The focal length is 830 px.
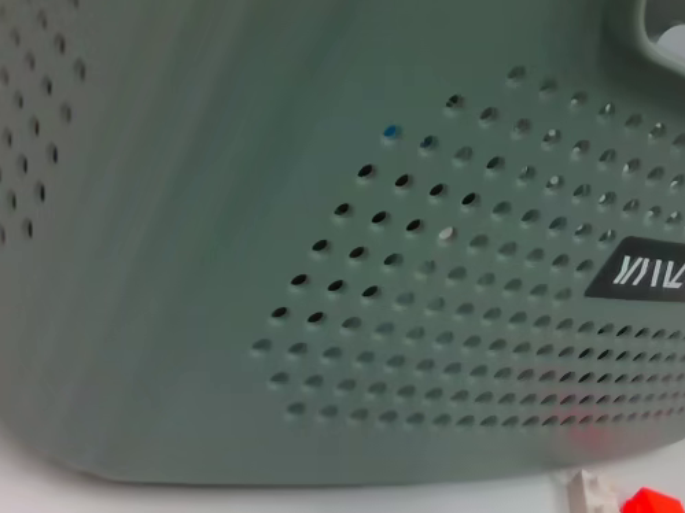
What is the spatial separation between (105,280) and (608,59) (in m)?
0.116

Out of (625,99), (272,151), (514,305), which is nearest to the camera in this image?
(272,151)

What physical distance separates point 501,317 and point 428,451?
0.056m

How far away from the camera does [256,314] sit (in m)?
0.188

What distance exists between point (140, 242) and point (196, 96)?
0.113 feet

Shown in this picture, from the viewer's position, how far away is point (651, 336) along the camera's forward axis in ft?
0.893

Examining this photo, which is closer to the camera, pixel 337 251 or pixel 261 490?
pixel 337 251

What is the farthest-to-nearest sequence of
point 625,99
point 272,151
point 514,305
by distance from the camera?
point 514,305 > point 625,99 > point 272,151

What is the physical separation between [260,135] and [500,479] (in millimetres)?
198

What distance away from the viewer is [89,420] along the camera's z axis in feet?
0.650

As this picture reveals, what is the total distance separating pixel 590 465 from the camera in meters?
0.345

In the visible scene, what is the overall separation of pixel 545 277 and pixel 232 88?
0.353 feet

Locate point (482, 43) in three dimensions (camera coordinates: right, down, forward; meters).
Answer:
(0.027, -0.041, 0.162)

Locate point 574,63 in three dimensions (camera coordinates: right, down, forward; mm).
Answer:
(48, -40, 174)

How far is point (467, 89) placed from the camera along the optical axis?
0.168 meters

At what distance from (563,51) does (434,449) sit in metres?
0.133

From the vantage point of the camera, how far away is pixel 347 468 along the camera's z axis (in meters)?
0.244

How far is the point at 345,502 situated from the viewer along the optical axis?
259 millimetres

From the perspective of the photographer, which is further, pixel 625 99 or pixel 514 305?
pixel 514 305

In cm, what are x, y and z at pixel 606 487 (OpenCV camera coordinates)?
(10.0, 8.8, 32.0)

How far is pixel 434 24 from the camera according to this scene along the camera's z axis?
15.4cm

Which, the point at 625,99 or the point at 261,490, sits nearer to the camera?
the point at 625,99

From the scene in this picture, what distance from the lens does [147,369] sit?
0.189 metres
